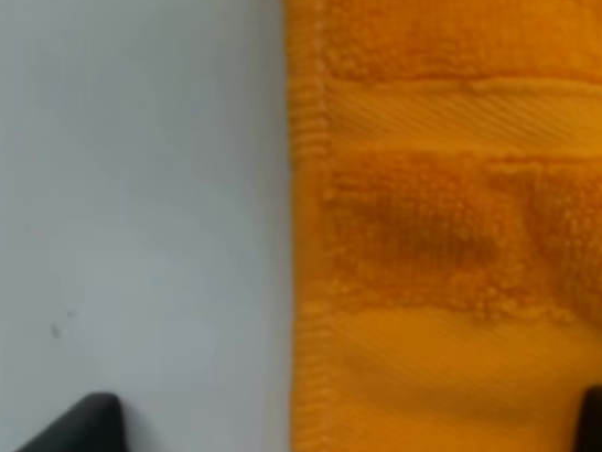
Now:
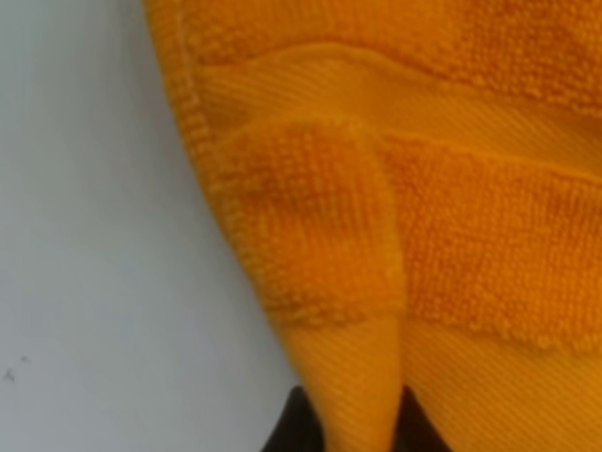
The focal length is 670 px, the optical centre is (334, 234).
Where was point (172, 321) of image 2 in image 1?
[213, 281]
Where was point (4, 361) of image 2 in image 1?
[45, 320]
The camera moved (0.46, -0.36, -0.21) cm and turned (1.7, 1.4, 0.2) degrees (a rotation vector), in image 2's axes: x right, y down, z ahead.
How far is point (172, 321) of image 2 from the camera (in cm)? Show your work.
In image 1: (213, 281)
Lens distortion: small
With the camera's turn undone = (213, 281) rotated by (-1.7, -1.4, -0.2) degrees = (196, 302)
Disparity in x = 196 - 172 = 24 px
Pixels from centre = 196 - 334 = -138 px
Depth = (focal length * move right - pixels from centre * move ahead) / disparity = (670 * 0.46 - (-138) * (-0.21)) / 24 = (308.2 - 28.98) / 24 = 279.22 / 24 = 11.6 cm
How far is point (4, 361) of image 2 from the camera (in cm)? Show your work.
In image 1: (45, 320)
Lens distortion: small
With the camera's turn undone = (45, 320) rotated by (-1.7, -1.4, -0.2) degrees = (24, 342)
Disparity in x = 24 - 4 = 20 px
Pixels from centre = 24 - 334 = -310 px
Depth = (focal length * move right - pixels from centre * move ahead) / disparity = (670 * 0.46 - (-310) * (-0.21)) / 20 = (308.2 - 65.1) / 20 = 243.1 / 20 = 12.2 cm
